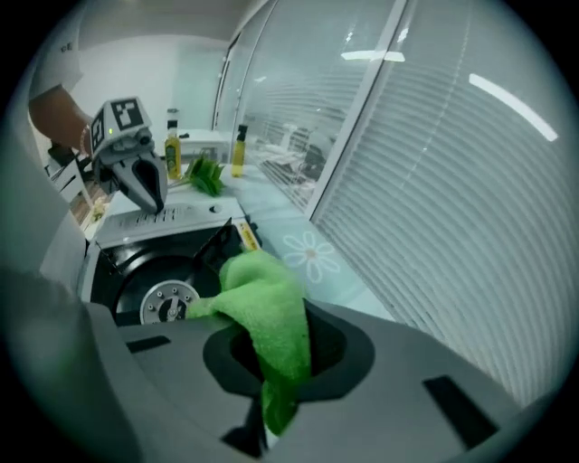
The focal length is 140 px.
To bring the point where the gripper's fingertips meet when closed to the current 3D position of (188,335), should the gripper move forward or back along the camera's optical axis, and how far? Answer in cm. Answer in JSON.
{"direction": "back", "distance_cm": 6.4}

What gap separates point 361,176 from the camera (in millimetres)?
305

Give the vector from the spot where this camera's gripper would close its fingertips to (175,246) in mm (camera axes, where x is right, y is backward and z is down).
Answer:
(-147, -41, -33)

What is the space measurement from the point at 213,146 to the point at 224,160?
0.195 m

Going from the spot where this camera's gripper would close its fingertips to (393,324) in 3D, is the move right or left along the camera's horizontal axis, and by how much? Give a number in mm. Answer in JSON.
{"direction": "right", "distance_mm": 57}

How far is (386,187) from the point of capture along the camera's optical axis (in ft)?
0.861

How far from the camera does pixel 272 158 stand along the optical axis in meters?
0.591

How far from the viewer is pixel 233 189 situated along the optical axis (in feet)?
1.474

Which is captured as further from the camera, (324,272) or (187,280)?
(324,272)

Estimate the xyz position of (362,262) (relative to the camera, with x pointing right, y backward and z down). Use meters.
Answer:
(0.188, -0.339, 0.084)

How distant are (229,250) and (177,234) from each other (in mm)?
80

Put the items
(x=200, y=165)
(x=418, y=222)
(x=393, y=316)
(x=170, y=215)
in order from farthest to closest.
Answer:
(x=200, y=165) → (x=393, y=316) → (x=418, y=222) → (x=170, y=215)

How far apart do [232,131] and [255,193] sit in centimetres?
102.5

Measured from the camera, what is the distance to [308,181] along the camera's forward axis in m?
0.435

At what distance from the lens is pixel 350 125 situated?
266 mm

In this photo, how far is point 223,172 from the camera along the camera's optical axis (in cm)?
53.0

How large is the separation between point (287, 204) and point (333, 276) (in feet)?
0.932

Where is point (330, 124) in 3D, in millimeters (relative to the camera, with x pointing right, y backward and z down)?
(110, -326, -307)

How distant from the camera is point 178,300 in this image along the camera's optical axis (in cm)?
11.1

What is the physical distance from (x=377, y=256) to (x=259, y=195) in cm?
40.9

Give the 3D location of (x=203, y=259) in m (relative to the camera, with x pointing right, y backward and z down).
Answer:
(-0.108, -0.147, 0.033)

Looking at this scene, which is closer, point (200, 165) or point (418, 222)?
point (418, 222)

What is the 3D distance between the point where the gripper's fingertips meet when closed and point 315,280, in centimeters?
19.5

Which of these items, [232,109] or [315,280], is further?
[232,109]

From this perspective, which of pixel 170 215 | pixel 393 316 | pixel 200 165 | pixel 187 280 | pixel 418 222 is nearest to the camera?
pixel 187 280

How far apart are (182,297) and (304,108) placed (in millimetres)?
595

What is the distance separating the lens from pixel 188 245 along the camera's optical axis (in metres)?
0.156
